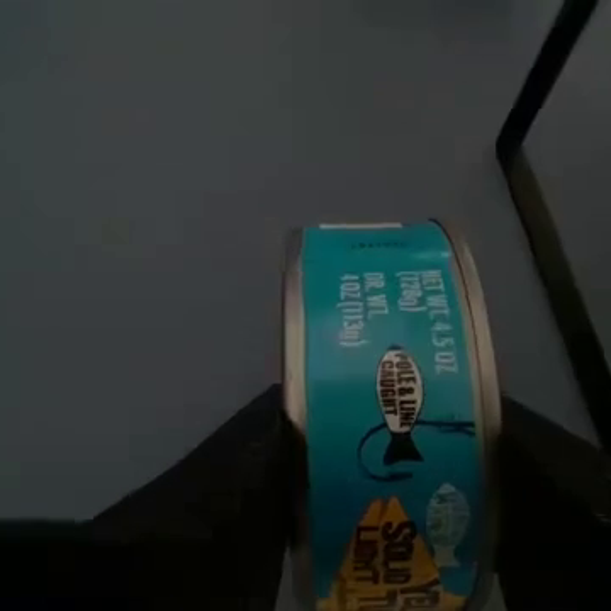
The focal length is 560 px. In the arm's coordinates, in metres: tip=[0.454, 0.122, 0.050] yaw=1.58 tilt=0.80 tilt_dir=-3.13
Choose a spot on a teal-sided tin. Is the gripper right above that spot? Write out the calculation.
Teal-sided tin: pixel (392, 391)
Going straight down, the gripper lands at: (377, 402)
Gap right in the image ~ 0.000 m
Gap up in the image ~ -0.005 m
Image right, in the arm's axes = (cos(yaw), sin(yaw)) = (cos(1.58), sin(1.58)) = (-0.009, 1.000)
Image up, in the arm's axes = (-sin(yaw), cos(yaw)) = (-1.000, -0.009)
Move = gap right * image right + gap up * image up = 0.000 * (-0.009, 1.000) + (-0.005) * (-1.000, -0.009) = (0.005, 0.000) m
Target = tip + move = (0.454, 0.122) + (0.005, 0.000) = (0.459, 0.122) m
Length of the move = sqrt(0.005**2 + 0.000**2) = 0.005 m
Lined up (within 0.02 m)? 0.005 < 0.02, so yes
